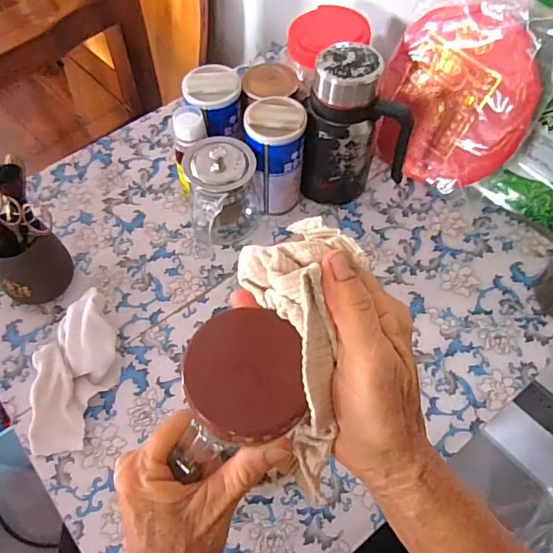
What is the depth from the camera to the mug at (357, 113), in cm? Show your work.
Edge pixels: (349, 41), (349, 203)
Actual size across the line of sight ≈ 18.0 cm
Size in pixels = 203 - 41 = 162 px
Focal length ≈ 480 px
Distance = focal length · actual size / size in pixels = 480 · 18.0 / 162 = 53.3 cm
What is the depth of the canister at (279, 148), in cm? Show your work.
Edge pixels: (274, 96), (274, 214)
Actual size across the line of sight ≈ 13.5 cm
Size in pixels = 214 - 96 = 118 px
Distance = focal length · actual size / size in pixels = 480 · 13.5 / 118 = 54.9 cm
